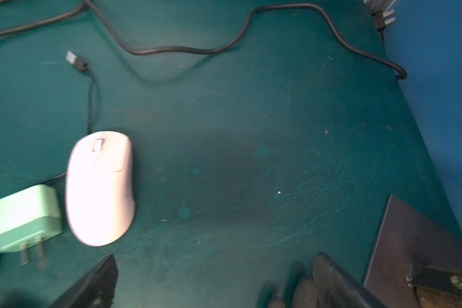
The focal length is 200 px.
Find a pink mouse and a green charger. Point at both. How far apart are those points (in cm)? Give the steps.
Pink mouse: pixel (100, 188), depth ~ 19.7 cm
Green charger: pixel (26, 216), depth ~ 18.8 cm
Offset in the image plane ~ 6.9 cm
Depth offset = 19.7 - 18.8 = 0.9 cm
Straight-line distance = sqrt(offset in the image plane**2 + depth offset**2) = sqrt(6.9**2 + 0.9**2) = 7.0 cm
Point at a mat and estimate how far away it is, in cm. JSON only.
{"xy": [234, 127], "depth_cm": 27.4}
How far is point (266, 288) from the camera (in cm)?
20.8
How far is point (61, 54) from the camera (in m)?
0.29
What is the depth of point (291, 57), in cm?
33.0
